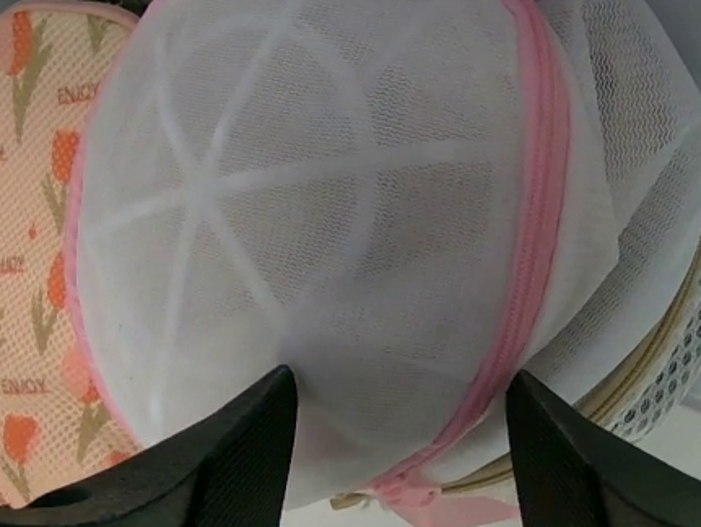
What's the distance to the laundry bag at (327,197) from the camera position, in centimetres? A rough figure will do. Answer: The distance from the camera to the laundry bag at (327,197) is 14 centimetres.
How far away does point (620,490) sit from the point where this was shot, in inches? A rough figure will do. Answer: Along the camera's viewing axis, point (620,490) is 3 inches out.
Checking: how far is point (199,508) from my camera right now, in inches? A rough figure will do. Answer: Point (199,508) sits 3 inches from the camera.
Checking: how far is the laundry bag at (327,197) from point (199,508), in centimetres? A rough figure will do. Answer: Going straight from the laundry bag at (327,197) to point (199,508) covers 7 centimetres.
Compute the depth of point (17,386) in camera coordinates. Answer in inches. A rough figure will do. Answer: Measured from the camera, point (17,386) is 11 inches away.
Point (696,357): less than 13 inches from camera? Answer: Yes.
